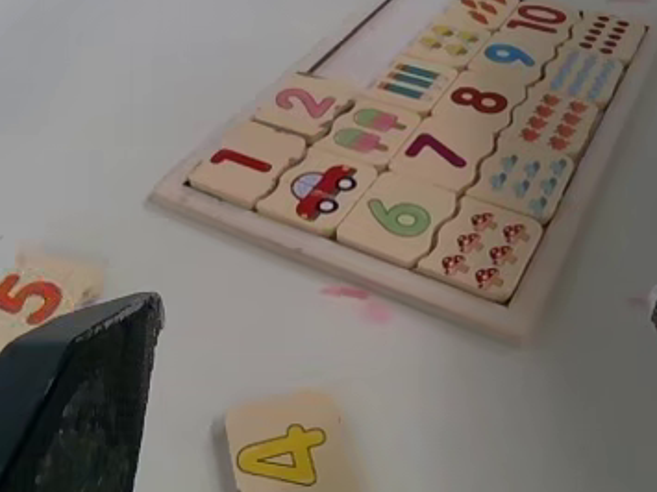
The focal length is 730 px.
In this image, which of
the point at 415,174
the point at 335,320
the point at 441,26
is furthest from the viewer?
the point at 441,26

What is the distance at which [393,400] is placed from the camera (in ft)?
0.633

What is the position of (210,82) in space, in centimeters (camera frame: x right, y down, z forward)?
(-5.0, -7.0, 31.1)

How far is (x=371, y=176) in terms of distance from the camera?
0.258 metres

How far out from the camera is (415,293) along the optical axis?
0.219 metres

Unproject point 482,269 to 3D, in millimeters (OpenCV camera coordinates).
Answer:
(47, 7, 224)

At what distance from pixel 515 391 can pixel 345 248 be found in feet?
0.230

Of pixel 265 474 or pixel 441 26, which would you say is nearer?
pixel 265 474

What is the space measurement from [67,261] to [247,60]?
0.438ft

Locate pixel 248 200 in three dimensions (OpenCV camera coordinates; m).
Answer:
(-0.027, -0.016, 0.247)

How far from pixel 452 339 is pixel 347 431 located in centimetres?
4.2

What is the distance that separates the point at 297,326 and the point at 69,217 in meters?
0.094

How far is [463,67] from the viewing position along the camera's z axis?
0.310 metres

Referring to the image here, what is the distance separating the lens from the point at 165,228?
0.801 ft

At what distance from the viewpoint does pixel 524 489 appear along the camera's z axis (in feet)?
0.569

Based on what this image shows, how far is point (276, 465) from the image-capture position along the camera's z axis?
0.574ft

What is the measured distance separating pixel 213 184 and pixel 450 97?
10.4 centimetres

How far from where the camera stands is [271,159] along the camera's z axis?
26.3 centimetres

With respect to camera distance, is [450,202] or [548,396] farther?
[450,202]

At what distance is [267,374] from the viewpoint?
7.89 inches

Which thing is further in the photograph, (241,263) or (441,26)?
(441,26)

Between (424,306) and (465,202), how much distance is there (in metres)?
0.048

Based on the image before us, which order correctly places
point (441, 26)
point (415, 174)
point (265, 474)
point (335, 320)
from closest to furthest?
point (265, 474) < point (335, 320) < point (415, 174) < point (441, 26)
